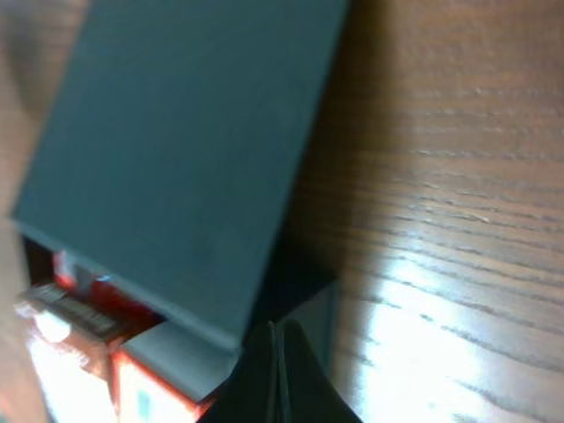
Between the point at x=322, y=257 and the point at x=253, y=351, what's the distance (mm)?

129 mm.

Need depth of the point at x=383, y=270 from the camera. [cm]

18.5 cm.

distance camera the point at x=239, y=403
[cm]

6.0 cm.

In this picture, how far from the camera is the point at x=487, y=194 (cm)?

15.1 cm.

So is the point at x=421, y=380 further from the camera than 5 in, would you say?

Yes.

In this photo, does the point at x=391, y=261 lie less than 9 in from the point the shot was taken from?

Yes.

